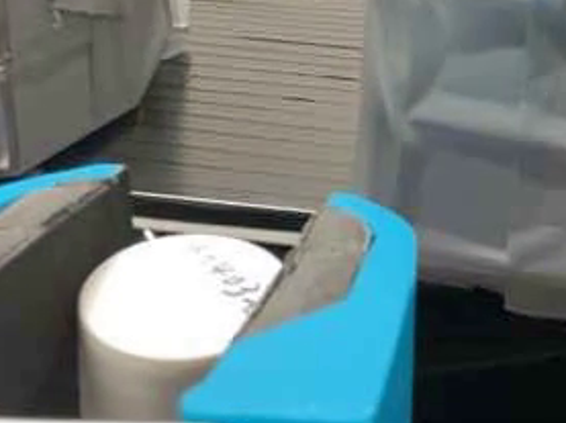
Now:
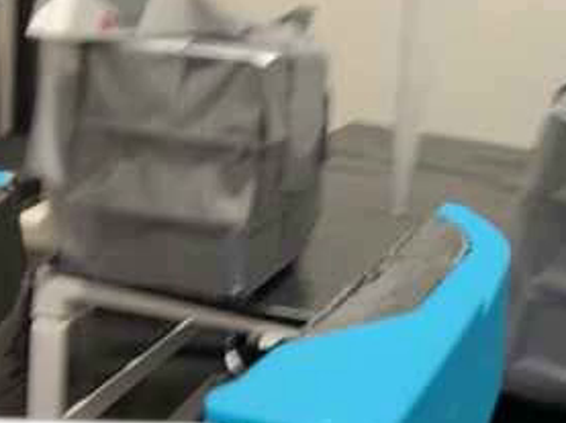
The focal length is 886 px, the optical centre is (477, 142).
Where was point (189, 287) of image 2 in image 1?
out of view
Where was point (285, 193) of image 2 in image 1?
[75, 13]
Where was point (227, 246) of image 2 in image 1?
out of view
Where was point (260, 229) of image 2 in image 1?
[32, 71]
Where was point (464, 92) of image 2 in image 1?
out of view
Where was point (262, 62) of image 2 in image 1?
out of view
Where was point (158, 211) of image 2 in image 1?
out of view
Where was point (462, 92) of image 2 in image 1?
out of view
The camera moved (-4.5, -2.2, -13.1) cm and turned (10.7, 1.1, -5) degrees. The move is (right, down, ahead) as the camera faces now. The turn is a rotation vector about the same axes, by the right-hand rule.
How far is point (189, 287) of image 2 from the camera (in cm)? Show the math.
In image 1: out of view, so can't triangulate
Depth by eye ≈ 40.3 cm
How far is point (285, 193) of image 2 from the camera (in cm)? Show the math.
In image 1: (75, 13)
Lens distortion: too large to triangulate
Depth by eye ≈ 43.1 cm
